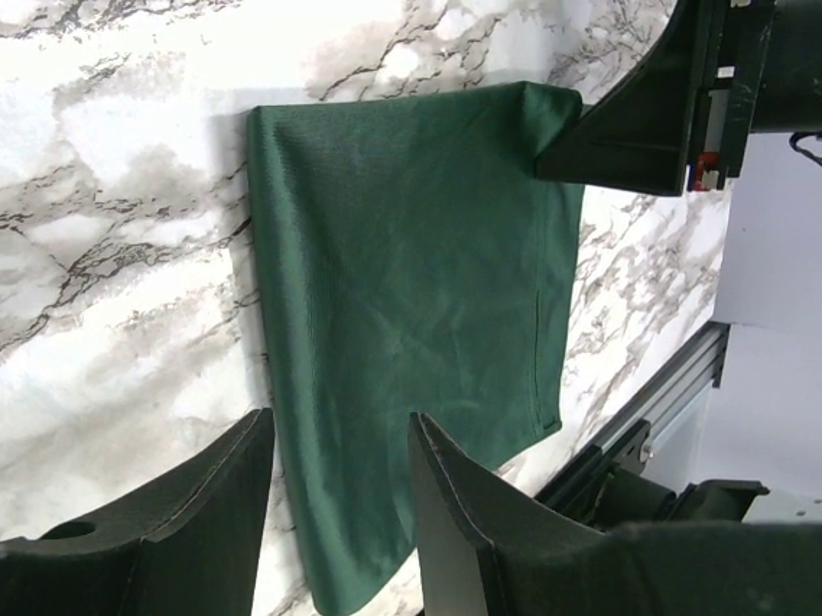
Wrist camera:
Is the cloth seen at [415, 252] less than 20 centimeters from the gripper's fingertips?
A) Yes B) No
A
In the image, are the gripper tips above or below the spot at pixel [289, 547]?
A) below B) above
B
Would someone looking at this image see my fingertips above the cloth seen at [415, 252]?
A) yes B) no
B
